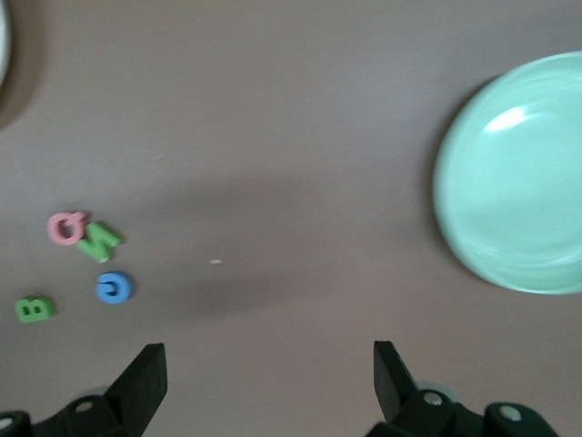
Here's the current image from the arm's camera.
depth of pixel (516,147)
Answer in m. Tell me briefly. The range from the camera to pixel (516,147) is 0.307 meters.
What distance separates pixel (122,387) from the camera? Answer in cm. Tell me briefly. Pixel (122,387) sits 11.5 centimeters from the camera.
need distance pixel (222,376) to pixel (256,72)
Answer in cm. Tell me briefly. Between pixel (222,376) and pixel (256,72), the distance is 30.0 centimeters.
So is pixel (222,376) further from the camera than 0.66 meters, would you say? nope
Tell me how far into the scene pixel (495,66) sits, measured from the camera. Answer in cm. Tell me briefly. From where the picture was taken, pixel (495,66) is about 29.8 centimeters away.
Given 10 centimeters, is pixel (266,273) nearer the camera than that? nope
